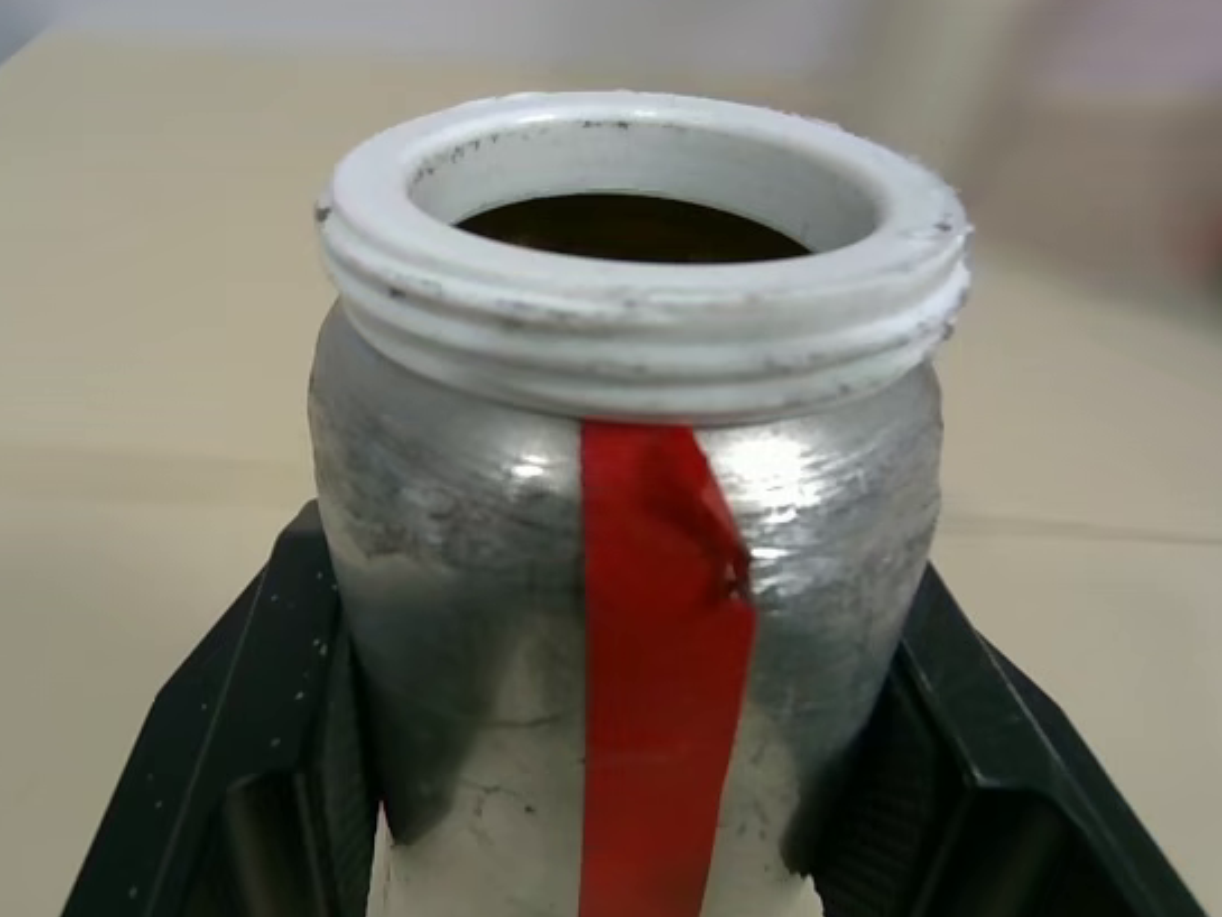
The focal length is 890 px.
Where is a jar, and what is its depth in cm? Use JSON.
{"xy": [451, 362], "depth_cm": 5.4}
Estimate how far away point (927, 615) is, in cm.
6.9
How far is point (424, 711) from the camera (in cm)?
6.3
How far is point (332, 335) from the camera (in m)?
0.061
